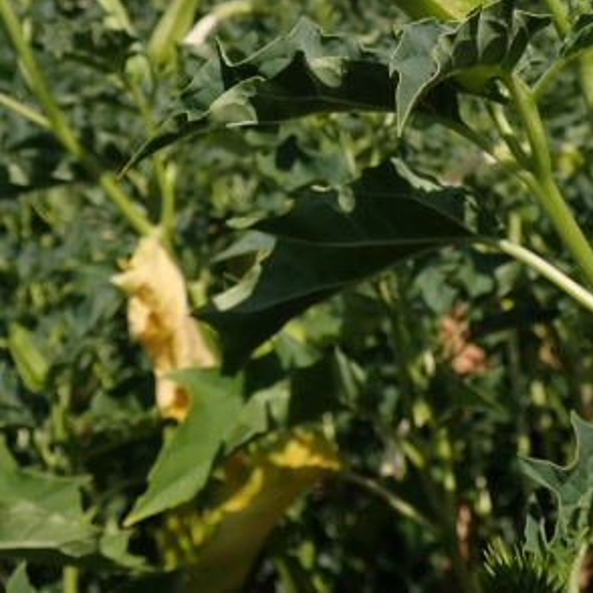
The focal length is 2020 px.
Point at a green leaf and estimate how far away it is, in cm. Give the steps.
Position in the image: (289, 87)
Edges: (172, 107), (454, 95)
Size in pixels = √((454 - 172)² + (107 - 95)²) = 282 px
Actual size ≈ 5.3 cm
Distance = focal length × actual size / size in pixels = 2020 × 5.3 / 282 = 38.0 cm
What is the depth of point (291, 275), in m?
0.42
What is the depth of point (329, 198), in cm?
41.5
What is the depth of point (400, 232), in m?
0.42
